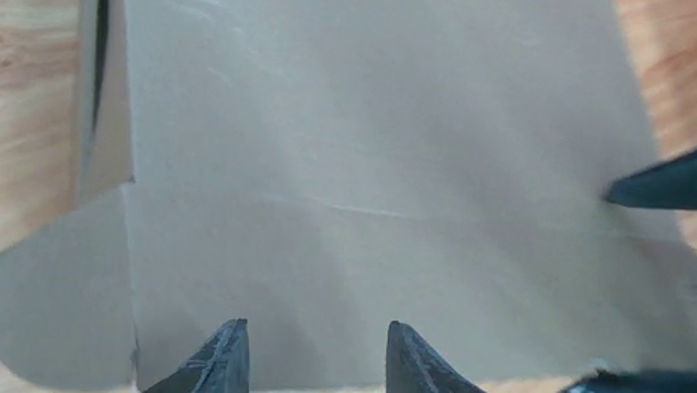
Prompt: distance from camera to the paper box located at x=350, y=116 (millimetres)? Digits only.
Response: 234

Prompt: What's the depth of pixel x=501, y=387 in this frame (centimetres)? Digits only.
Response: 37.6

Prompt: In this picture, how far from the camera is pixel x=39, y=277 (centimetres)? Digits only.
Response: 17.3

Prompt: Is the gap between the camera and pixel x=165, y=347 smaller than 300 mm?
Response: Yep

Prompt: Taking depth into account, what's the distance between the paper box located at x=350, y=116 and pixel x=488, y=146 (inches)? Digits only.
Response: 2.4

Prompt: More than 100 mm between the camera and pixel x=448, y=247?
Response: Yep

